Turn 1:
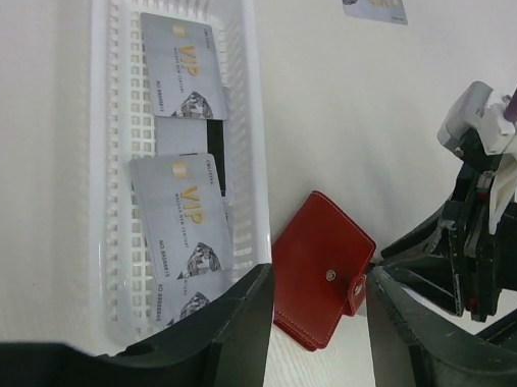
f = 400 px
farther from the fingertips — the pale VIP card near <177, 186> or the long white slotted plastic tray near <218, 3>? long white slotted plastic tray
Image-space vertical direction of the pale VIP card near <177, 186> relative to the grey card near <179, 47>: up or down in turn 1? down
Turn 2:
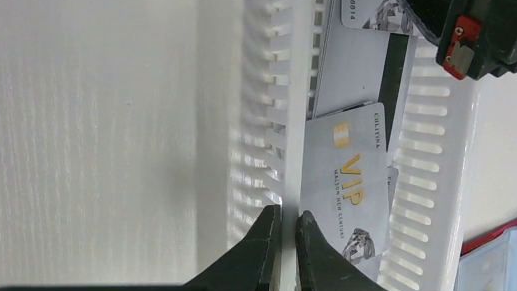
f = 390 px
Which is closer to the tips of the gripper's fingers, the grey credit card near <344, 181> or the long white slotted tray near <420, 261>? grey credit card
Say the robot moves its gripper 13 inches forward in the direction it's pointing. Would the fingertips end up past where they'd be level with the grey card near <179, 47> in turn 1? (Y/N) Y
